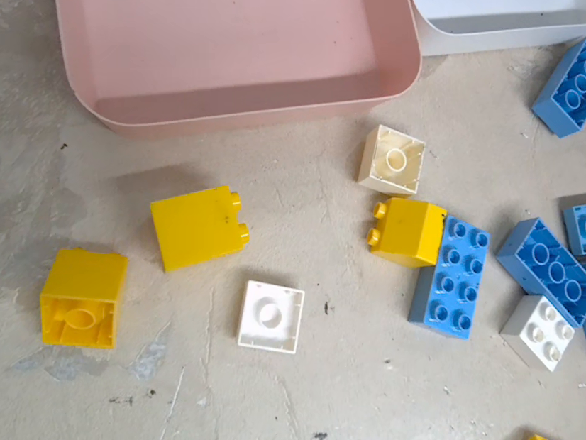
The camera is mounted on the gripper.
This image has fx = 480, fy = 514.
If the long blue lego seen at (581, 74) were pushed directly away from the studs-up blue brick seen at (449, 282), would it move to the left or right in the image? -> right
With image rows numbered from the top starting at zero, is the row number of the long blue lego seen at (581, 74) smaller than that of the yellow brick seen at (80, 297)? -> yes
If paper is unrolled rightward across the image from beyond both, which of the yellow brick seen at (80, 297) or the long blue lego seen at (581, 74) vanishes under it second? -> the long blue lego
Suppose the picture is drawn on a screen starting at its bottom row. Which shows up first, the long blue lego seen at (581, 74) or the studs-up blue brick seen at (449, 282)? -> the studs-up blue brick
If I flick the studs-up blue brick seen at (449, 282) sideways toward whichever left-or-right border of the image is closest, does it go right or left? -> right
